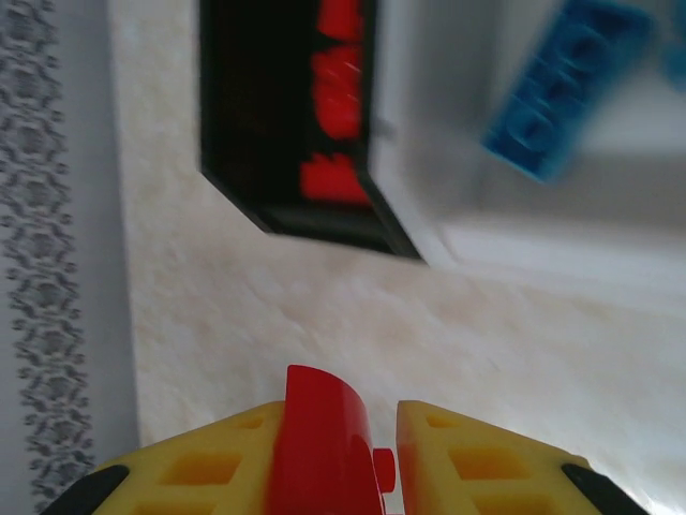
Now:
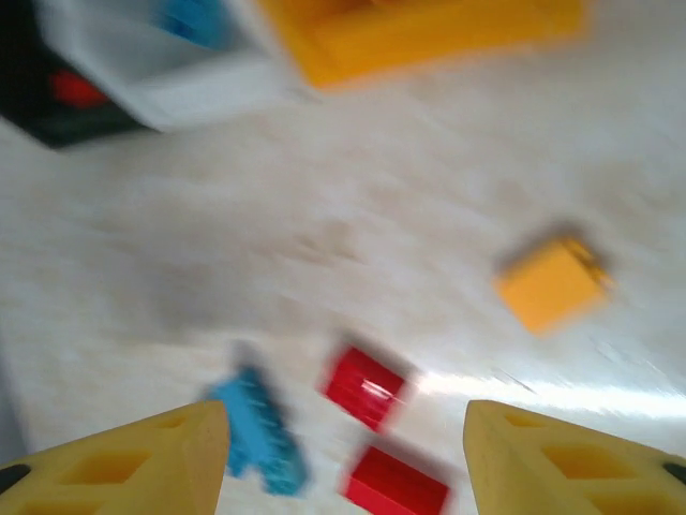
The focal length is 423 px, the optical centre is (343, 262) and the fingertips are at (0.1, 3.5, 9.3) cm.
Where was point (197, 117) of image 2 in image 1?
[502, 274]
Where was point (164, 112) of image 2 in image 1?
[455, 255]
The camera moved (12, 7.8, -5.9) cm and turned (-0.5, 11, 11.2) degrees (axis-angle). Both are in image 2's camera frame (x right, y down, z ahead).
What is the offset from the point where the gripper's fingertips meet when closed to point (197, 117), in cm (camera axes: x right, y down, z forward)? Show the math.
Same point in image 1: (502, 274)
Lens distortion: small
Without the rotation = (502, 274) rotated by (0.5, -11, -11.2) degrees = (414, 248)
Parallax in x = 414 - 197 = 217 px
Pixels from centre = 414 - 343 = 71 px
Depth = (focal length * move right - pixels from centre * move ahead) / parallax = (423 * 12 - 71 * (-5.9)) / 217 = (5076 - (-418.9)) / 217 = 5494.9 / 217 = 25.3 cm
Right of the camera = (x - centre x) * depth / focal length = (197 - 343) * 25.3 / 423 = -8.7 cm
Down from the camera = (y - centre y) * depth / focal length = (117 - 262) * 25.3 / 423 = -8.7 cm
From the fingertips = (right, down, depth) - fingertips = (-8.7, -8.7, 25.3) - (0.1, 3.5, 9.3) = (-8.8, -12.2, 16.0) cm
Would the fingertips close on that exact spot? no
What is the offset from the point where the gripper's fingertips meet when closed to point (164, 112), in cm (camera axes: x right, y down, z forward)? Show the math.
Same point in image 1: (455, 255)
Lens distortion: small
Without the rotation = (455, 255) rotated by (0.5, -11, -11.2) degrees = (368, 238)
Parallax in x = 368 - 164 = 204 px
Pixels from centre = 368 - 343 = 25 px
Depth = (focal length * move right - pixels from centre * move ahead) / parallax = (423 * 12 - 25 * (-5.9)) / 204 = (5076 - (-147.5)) / 204 = 5223.5 / 204 = 25.6 cm
Right of the camera = (x - centre x) * depth / focal length = (164 - 343) * 25.6 / 423 = -10.8 cm
Down from the camera = (y - centre y) * depth / focal length = (112 - 262) * 25.6 / 423 = -9.1 cm
From the fingertips = (right, down, depth) - fingertips = (-10.8, -9.1, 25.6) - (0.1, 3.5, 9.3) = (-10.9, -12.6, 16.3) cm
Would the fingertips close on that exact spot? no
